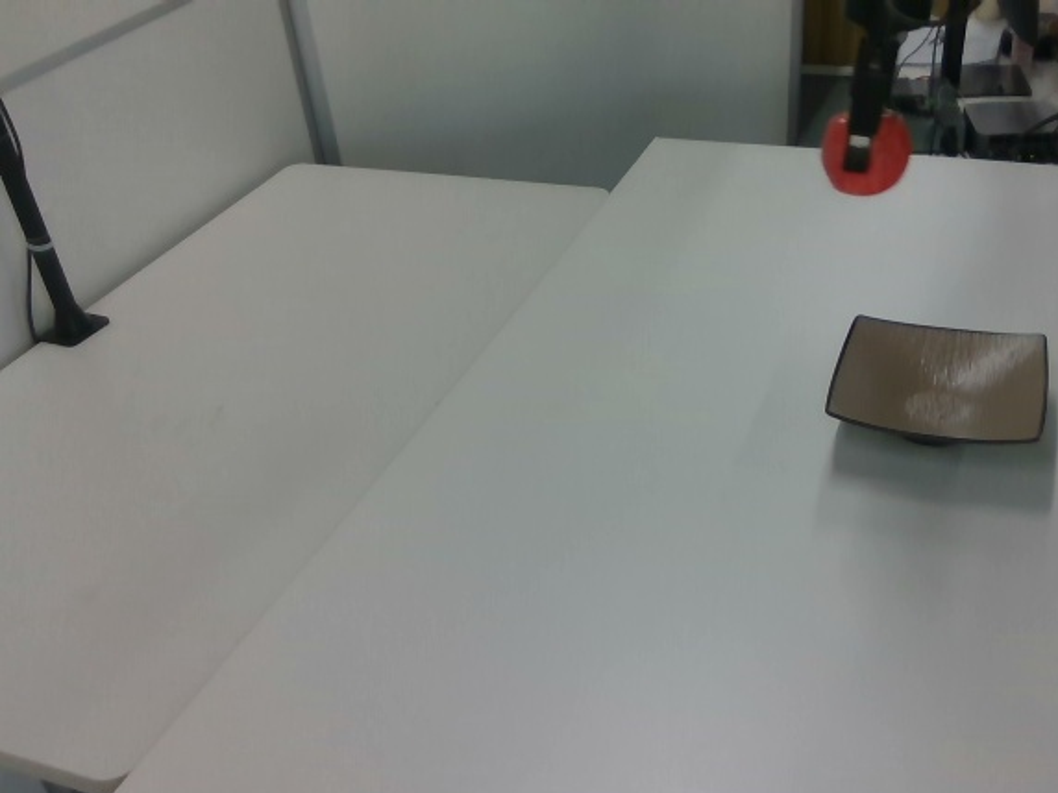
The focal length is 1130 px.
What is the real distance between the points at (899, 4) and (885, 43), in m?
0.032
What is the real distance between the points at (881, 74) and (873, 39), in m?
0.037
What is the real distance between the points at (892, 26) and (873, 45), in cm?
2.0
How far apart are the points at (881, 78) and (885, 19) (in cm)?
4.9
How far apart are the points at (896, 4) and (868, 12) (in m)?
0.023
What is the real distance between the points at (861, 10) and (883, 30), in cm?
2.5
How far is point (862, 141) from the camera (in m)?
0.986
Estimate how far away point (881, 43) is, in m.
0.941
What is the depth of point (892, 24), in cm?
93.0
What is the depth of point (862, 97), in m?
0.943
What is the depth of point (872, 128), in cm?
95.9
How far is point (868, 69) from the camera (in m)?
0.927
